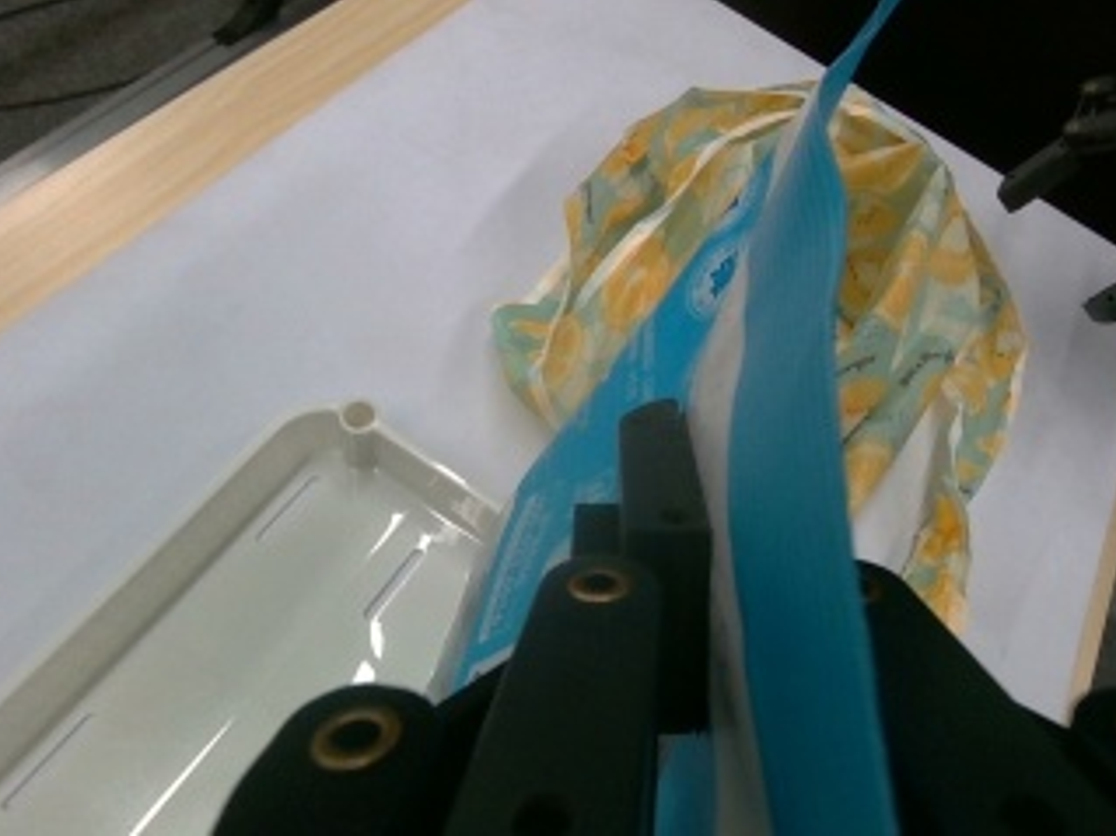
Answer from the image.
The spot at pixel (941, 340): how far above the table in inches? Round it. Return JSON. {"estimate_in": 3}
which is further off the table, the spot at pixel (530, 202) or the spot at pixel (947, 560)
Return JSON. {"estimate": "spot at pixel (947, 560)"}
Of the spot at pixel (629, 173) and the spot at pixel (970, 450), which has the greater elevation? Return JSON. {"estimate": "spot at pixel (629, 173)"}
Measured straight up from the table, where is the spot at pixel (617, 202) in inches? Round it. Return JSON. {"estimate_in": 2}
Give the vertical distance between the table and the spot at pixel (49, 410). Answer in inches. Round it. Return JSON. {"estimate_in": 0}
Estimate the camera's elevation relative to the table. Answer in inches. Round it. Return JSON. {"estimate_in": 13}
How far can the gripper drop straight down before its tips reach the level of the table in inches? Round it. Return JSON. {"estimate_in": 9}
